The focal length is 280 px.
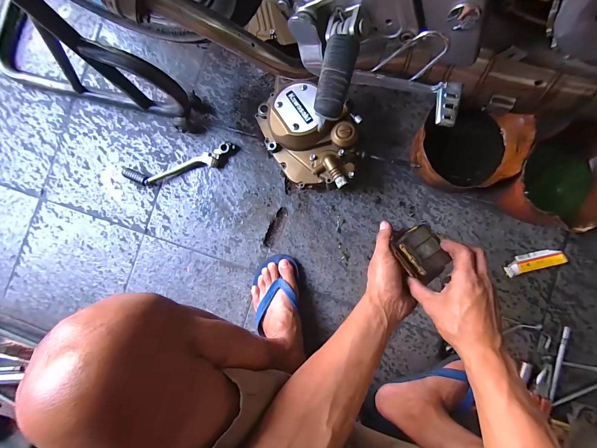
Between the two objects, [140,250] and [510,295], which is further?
[140,250]

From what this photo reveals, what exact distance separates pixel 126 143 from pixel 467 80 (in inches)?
28.25

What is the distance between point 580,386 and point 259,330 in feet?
2.117

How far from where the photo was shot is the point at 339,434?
311 mm

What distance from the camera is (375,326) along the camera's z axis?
14.47 inches

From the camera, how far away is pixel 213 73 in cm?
67.6

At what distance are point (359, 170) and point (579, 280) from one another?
49.9 cm

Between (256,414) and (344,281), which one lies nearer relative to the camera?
(256,414)

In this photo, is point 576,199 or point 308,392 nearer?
point 308,392

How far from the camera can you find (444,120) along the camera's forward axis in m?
0.309

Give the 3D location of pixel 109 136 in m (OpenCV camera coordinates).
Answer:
(-0.466, -0.215, 0.684)

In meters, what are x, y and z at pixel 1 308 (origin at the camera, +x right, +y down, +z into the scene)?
(-0.742, 0.212, 0.695)

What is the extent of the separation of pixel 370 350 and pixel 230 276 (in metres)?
0.379

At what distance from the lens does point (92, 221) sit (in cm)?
67.0

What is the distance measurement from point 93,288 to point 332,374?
63.6 centimetres

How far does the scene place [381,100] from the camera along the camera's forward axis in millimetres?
623

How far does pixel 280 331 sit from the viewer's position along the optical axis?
1.758 feet

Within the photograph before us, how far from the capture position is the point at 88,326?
21.4cm

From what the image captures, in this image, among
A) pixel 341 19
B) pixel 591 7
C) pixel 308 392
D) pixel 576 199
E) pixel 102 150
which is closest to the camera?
pixel 591 7

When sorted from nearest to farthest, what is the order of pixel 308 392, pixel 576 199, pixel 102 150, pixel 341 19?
pixel 341 19 < pixel 308 392 < pixel 576 199 < pixel 102 150

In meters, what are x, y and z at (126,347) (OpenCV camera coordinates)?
(-0.133, 0.095, 0.214)

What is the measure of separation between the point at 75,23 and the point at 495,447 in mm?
1176

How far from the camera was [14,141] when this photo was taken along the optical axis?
2.310 ft
